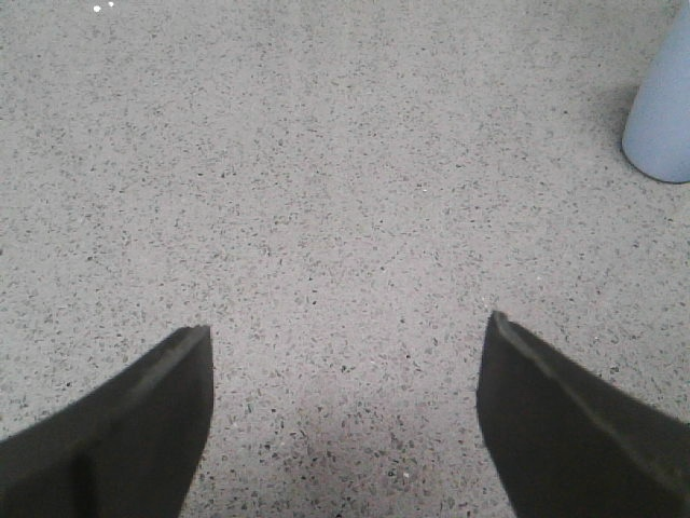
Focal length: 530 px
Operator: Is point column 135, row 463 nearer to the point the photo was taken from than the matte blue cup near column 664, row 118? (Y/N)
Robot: Y
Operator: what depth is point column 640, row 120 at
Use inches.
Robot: 12.9in
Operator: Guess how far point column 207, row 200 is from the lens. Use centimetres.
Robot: 31.6cm
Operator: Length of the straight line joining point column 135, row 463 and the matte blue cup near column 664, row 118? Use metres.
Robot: 0.332m
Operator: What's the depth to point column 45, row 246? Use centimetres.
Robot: 29.4cm
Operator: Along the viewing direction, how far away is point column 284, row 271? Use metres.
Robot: 0.292m
